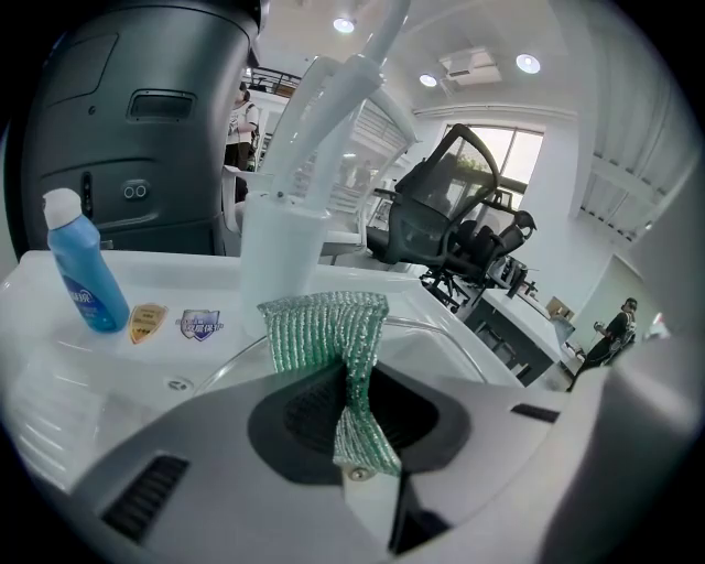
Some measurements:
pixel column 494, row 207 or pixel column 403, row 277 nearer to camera Pixel column 403, row 277.
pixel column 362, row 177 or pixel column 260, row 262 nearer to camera Pixel column 260, row 262.
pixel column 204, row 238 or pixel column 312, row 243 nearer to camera Pixel column 312, row 243.
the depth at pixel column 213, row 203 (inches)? ~12.3 in.
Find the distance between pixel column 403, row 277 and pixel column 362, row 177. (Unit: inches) ~18.0 in.
